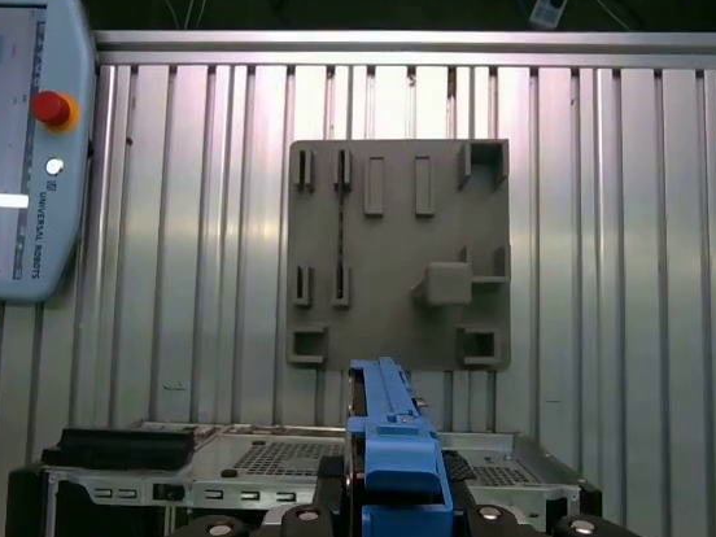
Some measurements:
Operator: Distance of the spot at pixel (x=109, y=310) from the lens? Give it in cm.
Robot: 49.7 cm.
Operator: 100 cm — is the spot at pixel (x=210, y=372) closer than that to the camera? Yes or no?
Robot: Yes.
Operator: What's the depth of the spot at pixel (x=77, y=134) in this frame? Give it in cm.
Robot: 47.5 cm.
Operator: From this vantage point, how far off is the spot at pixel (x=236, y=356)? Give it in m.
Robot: 0.490 m.
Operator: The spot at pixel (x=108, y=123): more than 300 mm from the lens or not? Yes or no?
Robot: Yes.
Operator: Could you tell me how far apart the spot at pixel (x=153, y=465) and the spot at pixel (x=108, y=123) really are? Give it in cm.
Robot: 35.1 cm.
